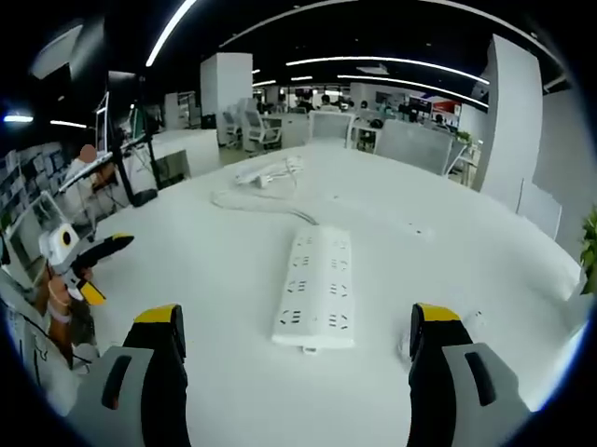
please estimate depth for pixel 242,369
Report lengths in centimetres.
16.8 centimetres
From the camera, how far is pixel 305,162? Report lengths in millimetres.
754 millimetres
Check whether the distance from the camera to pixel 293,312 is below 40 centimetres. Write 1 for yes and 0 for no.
1
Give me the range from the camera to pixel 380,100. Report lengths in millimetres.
3569 millimetres
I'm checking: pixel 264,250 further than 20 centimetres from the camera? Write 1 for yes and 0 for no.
1
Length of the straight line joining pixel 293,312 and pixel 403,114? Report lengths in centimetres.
440.1 centimetres
